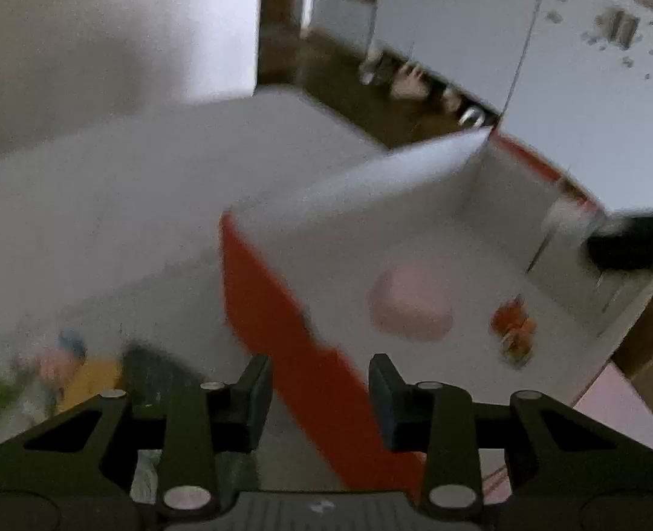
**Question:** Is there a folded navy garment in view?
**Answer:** No.

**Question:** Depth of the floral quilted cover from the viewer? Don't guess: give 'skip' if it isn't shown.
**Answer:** skip

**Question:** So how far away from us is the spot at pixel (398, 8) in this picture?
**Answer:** 2.144 m.

